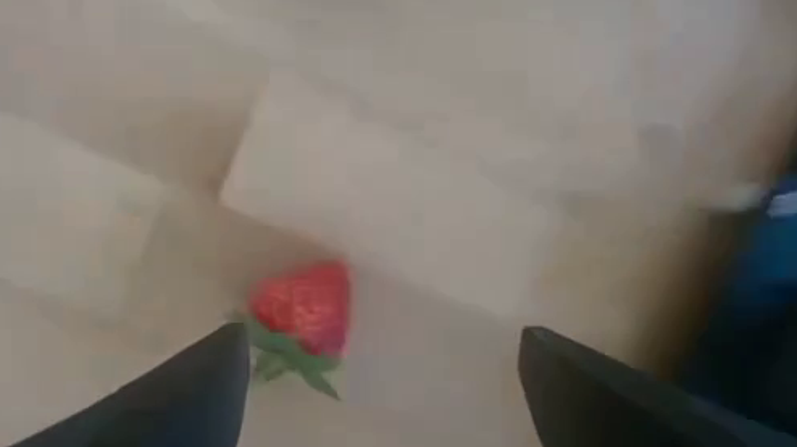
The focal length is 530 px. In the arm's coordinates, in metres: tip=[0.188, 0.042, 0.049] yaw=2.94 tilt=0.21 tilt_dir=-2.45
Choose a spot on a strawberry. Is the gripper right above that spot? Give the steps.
Strawberry: pixel (300, 310)
Where the gripper would land: (356, 277)
Error right in the image ≈ -0.019 m
Error up in the image ≈ -0.002 m
Image right, in the arm's axes = (cos(yaw), sin(yaw)) = (cos(2.94), sin(2.94)) = (-0.980, 0.200)
Image up, in the arm's axes = (-sin(yaw), cos(yaw)) = (-0.200, -0.980)
Move = error right × image right + error up × image up = -0.019 × (-0.980, 0.200) + (-0.002) × (-0.200, -0.980) = (0.019, -0.002) m
Goal = tip + move = (0.188, 0.042) + (0.019, -0.002) = (0.207, 0.040) m
Distance to move = √(0.019² + (-0.002)²) = 0.019 m
Lined up (within 0.02 m)? 0.019 < 0.02, so yes
